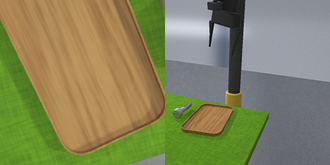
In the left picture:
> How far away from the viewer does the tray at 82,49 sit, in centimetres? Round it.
about 41 centimetres
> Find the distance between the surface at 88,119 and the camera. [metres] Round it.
about 0.42 metres
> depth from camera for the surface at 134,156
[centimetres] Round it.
about 44 centimetres
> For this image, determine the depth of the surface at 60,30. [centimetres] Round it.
about 41 centimetres
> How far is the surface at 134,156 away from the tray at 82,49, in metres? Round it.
about 0.16 metres
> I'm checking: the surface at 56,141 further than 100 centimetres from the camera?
no
